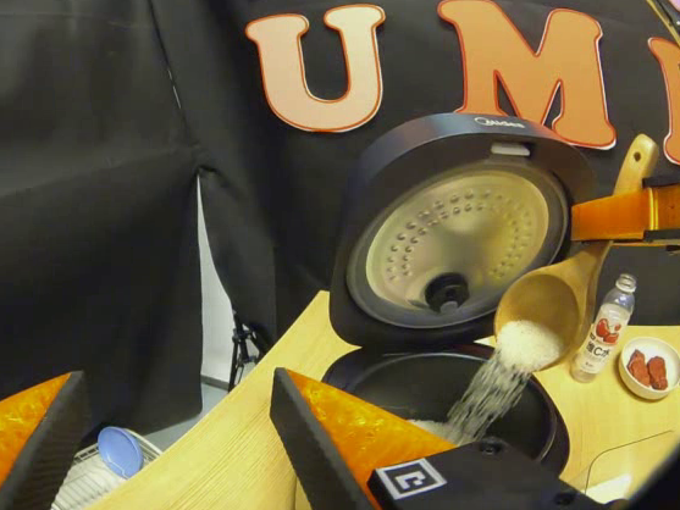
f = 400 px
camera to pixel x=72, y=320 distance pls ~64.9 cm
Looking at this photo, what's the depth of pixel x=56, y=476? ~8.1 cm
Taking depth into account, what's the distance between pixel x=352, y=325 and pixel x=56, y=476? ~32.1 cm
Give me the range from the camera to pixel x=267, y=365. ~62.7 cm
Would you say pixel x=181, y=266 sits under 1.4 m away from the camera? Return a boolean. true
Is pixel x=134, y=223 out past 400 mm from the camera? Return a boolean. true
